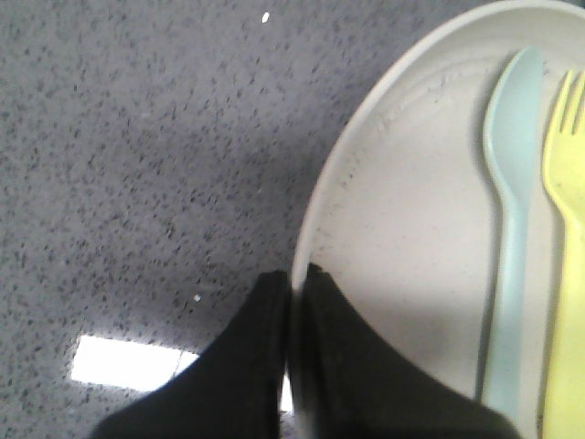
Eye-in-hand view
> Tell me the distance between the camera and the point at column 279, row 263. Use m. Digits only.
0.240
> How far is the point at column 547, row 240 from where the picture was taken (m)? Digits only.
0.181
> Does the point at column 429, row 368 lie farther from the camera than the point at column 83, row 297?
no
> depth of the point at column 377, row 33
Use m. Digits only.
0.270
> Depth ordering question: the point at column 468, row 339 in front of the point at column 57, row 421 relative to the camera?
yes
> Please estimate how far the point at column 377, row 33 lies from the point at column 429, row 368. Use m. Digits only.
0.193
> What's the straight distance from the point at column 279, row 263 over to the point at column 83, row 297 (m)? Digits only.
0.100
